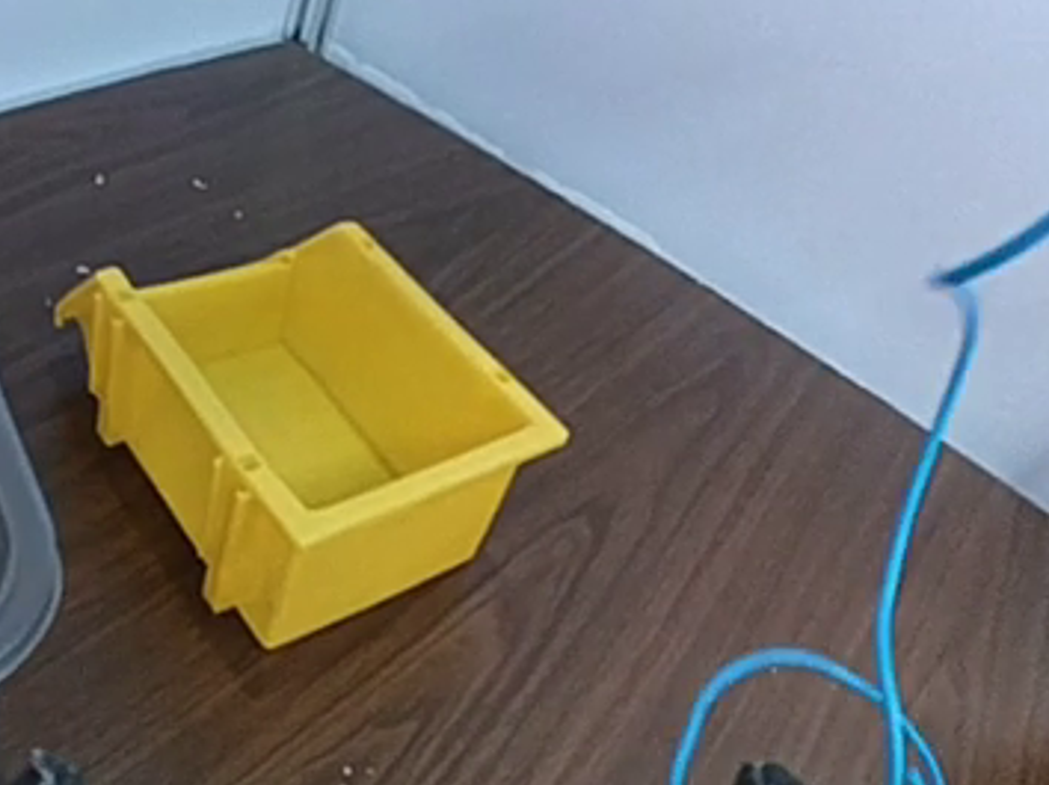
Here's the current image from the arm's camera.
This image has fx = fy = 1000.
(1) need width of the yellow bin
Give it in m.
Solution: ~0.128m
(2) From this vantage point, how far off is the yellow bin? Give it in m.
Solution: ~0.438m
